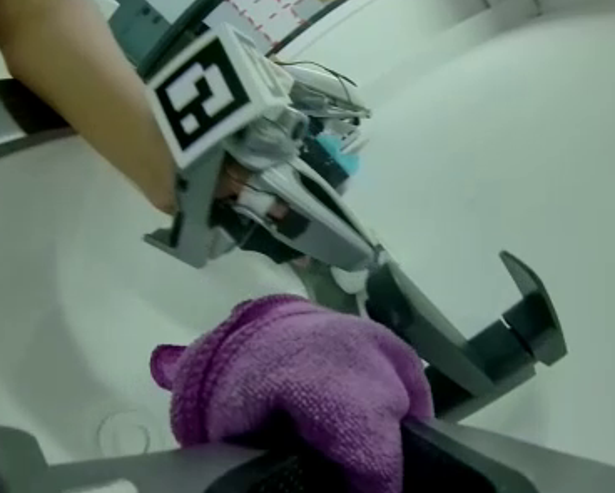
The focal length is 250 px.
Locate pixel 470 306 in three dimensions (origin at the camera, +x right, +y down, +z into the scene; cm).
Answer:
(18.2, 6.5, 23.9)

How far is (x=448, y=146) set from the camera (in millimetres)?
558

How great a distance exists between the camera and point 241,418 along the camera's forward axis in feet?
0.240

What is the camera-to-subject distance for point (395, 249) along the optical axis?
428 millimetres

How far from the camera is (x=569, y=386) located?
0.359ft

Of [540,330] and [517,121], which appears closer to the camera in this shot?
[540,330]

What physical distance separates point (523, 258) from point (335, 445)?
29.0 cm

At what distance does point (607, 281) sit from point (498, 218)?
176 mm

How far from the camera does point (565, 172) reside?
239 millimetres

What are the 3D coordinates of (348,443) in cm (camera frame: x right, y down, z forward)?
(1.0, 6.1, 6.4)

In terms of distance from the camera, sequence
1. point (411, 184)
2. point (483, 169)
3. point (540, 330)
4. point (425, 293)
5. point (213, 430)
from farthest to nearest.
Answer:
1. point (411, 184)
2. point (483, 169)
3. point (425, 293)
4. point (540, 330)
5. point (213, 430)

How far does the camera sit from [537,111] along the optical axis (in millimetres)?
383

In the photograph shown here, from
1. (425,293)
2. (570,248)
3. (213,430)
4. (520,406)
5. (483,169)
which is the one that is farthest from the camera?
(483,169)

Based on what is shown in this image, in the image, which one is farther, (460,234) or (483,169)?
(483,169)

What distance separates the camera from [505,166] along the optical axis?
34.9 centimetres

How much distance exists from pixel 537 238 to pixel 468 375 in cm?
22.8

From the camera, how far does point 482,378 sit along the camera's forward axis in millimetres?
113

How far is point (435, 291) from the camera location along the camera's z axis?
294mm

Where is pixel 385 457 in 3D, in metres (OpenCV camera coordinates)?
(0.022, 0.069, 0.063)

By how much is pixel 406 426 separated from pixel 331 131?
1.275 metres

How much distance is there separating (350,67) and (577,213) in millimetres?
2149

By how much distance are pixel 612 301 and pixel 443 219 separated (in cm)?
28.3

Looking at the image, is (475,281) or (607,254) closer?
(607,254)
